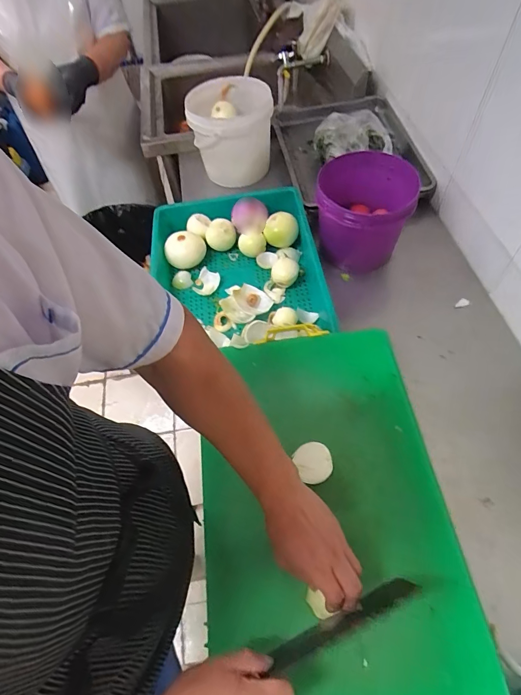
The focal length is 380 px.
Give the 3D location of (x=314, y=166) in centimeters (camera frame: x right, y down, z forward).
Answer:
(14.8, -50.0, 106.2)

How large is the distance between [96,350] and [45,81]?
3.803 ft

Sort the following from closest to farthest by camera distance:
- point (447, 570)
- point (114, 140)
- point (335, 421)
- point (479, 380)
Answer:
point (447, 570) → point (335, 421) → point (479, 380) → point (114, 140)

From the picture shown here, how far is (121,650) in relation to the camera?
0.43m

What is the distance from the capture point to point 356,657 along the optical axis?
0.48 meters

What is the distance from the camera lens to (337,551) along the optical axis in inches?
17.78

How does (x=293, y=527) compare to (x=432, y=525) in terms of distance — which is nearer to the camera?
(x=293, y=527)

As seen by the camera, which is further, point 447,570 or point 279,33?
point 279,33

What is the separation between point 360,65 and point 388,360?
2.758 feet

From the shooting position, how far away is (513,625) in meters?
0.60

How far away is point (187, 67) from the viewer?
4.085 ft

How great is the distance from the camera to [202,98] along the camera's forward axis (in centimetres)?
97.6

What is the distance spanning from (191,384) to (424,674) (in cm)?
45.0

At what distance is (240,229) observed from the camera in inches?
37.23

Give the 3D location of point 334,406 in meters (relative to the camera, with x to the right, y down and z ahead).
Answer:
(0.125, 0.100, 0.651)

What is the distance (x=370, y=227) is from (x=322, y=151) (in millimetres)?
342

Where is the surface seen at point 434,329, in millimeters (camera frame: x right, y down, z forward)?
(383, -39, 845)

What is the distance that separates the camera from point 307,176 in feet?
3.57

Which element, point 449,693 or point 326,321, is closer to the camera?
point 449,693

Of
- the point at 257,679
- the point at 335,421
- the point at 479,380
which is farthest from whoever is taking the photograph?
the point at 479,380

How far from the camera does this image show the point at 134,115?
1.33m

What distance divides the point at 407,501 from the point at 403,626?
0.15 metres

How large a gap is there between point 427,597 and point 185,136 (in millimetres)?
1200
